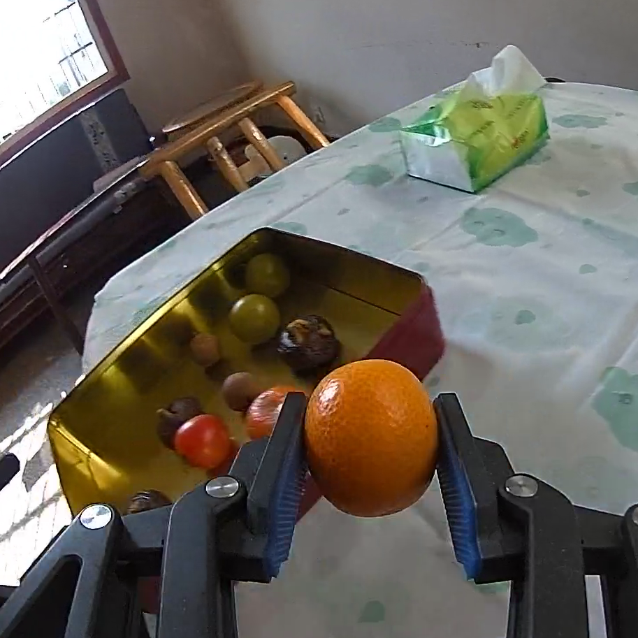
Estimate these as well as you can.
**Question:** Thinking about the orange at 371,437, would the round brown fruit at 239,389 need to go farther away from the camera or closer to the camera to end up in the same spot?
**Answer:** closer

**Question:** From the camera's view, compared with the orange at 371,437, is the round brown fruit at 239,389 right or left?
**Answer:** left

**Question:** When the orange at 371,437 is moved over to the dark lumpy fruit at 309,345, does it end up farther from the camera or closer to it?
**Answer:** farther

